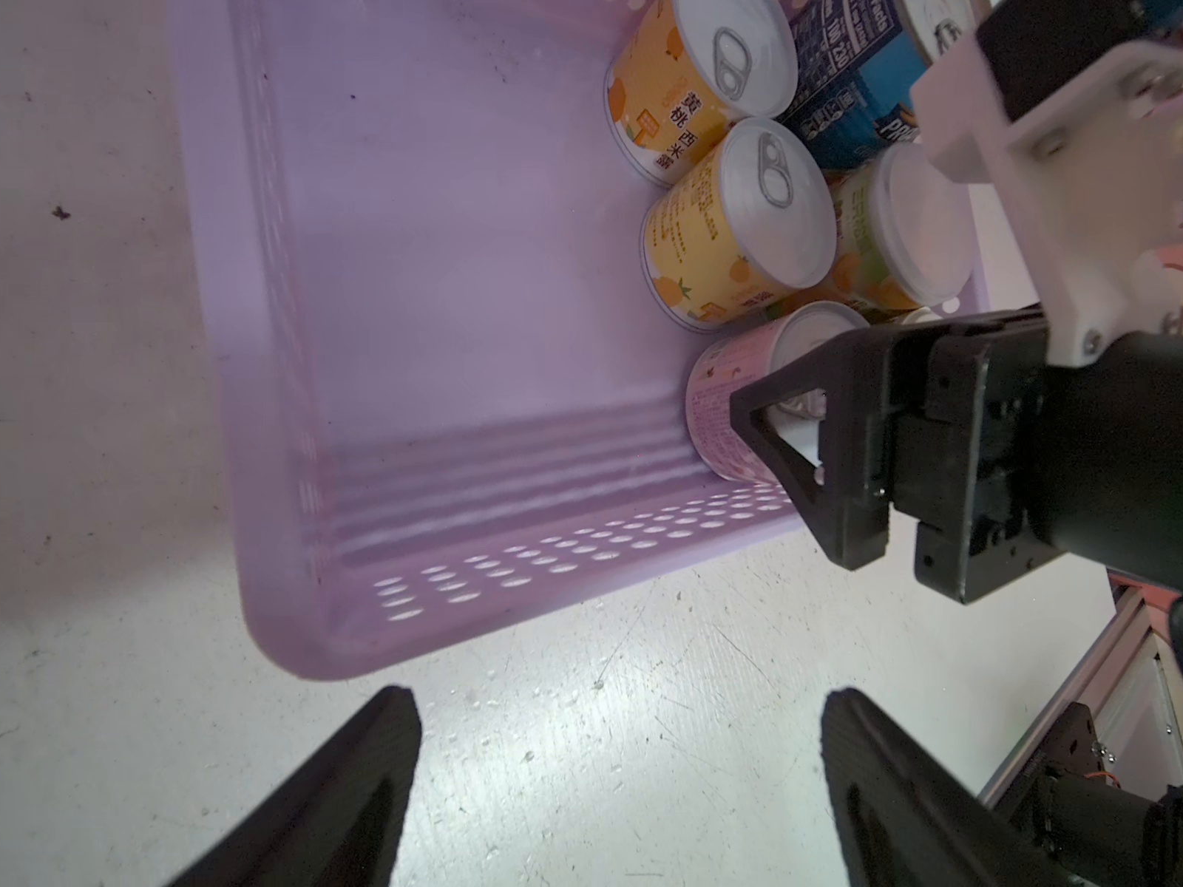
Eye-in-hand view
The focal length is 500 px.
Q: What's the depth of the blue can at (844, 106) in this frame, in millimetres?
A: Roughly 239 mm.
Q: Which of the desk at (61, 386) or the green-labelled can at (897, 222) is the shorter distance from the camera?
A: Closer: the desk
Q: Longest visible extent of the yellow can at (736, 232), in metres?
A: I'd say 0.094 m.
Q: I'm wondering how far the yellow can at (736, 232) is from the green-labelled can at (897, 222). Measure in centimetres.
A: Approximately 8.2 cm.
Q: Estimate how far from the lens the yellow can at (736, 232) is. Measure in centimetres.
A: Somewhere near 21.2 cm.
